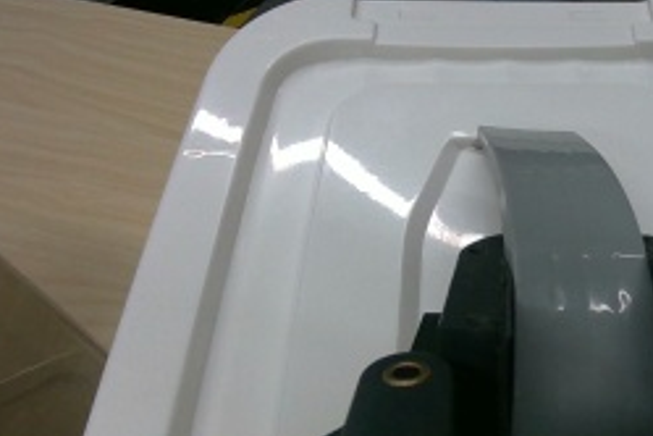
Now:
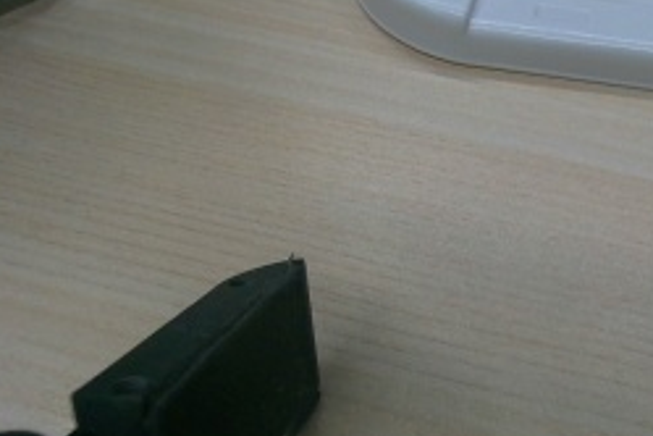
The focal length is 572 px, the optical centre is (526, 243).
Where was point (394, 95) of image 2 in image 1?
out of view
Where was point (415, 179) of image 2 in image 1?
out of view
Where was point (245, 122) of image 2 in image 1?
out of view
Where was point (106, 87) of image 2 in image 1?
out of view
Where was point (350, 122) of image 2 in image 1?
out of view
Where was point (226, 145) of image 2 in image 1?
out of view
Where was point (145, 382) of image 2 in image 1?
on the gripper
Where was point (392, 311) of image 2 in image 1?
out of view
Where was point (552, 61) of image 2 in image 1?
out of view
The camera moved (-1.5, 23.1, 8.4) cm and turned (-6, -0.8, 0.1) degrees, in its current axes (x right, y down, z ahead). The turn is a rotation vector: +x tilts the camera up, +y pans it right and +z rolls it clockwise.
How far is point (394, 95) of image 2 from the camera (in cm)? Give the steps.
Same point in image 1: out of view, so can't triangulate
Depth ≈ 12.9 cm
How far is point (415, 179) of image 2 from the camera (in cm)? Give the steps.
Same point in image 1: out of view, so can't triangulate
Depth ≈ 11.8 cm
